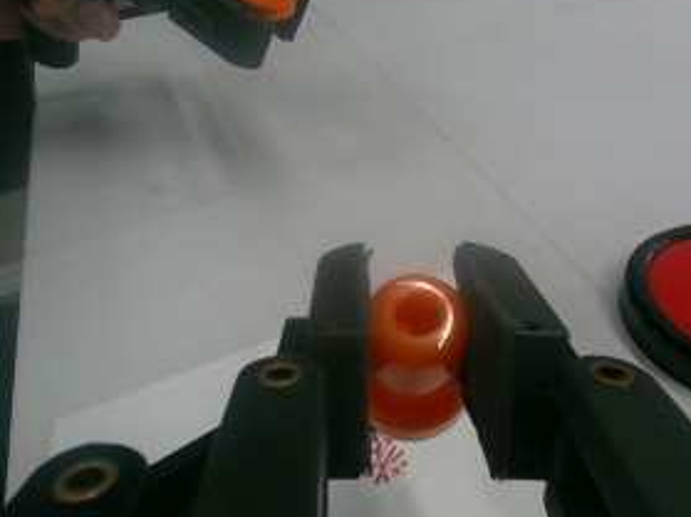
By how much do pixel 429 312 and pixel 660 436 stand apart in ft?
0.122

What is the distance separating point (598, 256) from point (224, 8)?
0.544 feet

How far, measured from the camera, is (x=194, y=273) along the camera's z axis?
0.708 ft

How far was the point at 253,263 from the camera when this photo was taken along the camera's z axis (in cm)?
21.6

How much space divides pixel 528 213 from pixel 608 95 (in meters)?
0.110

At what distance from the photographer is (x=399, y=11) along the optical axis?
0.381m

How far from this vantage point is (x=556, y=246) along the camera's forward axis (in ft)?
0.673

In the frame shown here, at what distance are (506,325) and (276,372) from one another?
0.029 m

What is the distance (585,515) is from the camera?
2.39 inches

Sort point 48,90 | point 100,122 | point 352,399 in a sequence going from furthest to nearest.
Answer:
1. point 48,90
2. point 100,122
3. point 352,399

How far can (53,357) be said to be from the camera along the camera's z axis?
0.632ft

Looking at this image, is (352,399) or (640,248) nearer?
(352,399)

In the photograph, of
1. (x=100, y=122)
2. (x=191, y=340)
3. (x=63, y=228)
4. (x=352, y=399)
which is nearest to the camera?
(x=352, y=399)

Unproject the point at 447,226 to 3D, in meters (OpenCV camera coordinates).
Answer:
(0.042, -0.013, 0.220)

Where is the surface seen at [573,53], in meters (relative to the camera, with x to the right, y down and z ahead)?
(0.135, -0.122, 0.314)

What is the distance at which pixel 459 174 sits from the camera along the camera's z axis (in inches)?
9.57

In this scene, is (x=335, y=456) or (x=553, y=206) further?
(x=553, y=206)

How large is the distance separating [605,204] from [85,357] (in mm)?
209

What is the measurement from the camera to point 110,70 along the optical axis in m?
0.355

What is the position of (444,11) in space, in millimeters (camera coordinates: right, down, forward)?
(70, -174, 374)

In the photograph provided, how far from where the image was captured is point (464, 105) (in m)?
0.285

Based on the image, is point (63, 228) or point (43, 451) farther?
point (63, 228)

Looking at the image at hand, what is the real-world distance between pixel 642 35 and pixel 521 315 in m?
0.332
